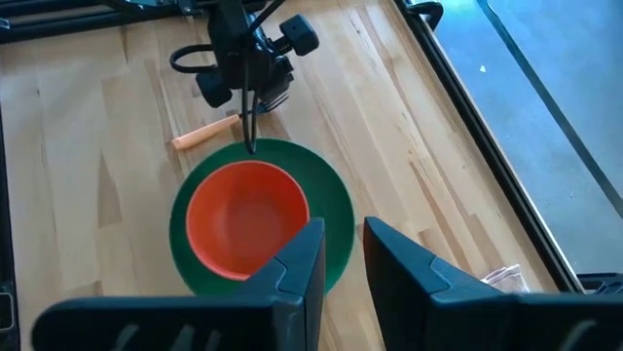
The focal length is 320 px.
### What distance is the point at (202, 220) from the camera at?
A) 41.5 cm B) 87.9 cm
A)

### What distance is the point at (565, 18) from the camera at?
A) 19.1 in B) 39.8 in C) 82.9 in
C)

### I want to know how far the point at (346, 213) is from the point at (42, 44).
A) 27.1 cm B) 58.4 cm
B)

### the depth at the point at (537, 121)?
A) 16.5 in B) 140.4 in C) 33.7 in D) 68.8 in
D)

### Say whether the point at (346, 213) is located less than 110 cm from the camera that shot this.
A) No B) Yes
B)

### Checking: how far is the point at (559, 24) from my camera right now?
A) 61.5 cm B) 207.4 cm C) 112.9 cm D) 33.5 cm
B)

